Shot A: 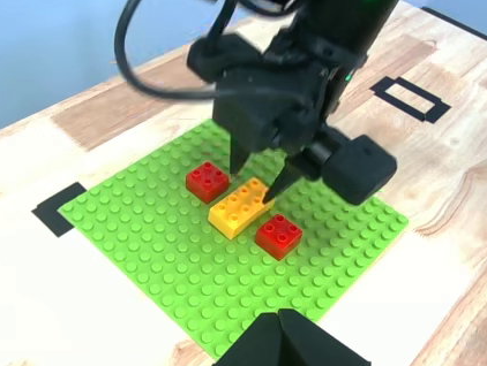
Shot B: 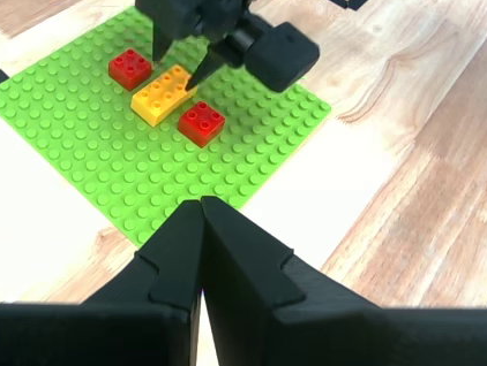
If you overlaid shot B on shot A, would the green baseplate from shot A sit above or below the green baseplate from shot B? below
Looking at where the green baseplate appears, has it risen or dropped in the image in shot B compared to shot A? risen
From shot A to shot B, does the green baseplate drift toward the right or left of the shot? left
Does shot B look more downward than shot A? yes
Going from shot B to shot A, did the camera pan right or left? left
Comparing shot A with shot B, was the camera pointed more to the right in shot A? no
